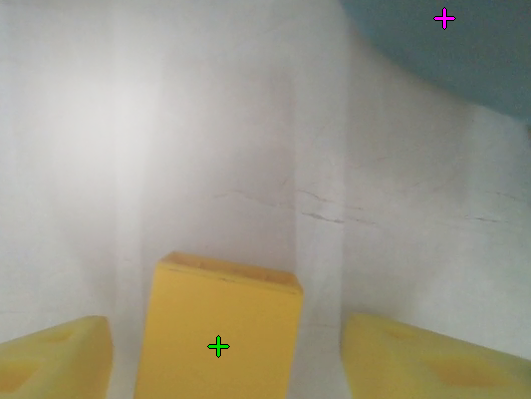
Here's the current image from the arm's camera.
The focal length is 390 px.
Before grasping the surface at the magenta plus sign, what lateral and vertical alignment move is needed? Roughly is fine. Right by 3 cm, up by 7 cm
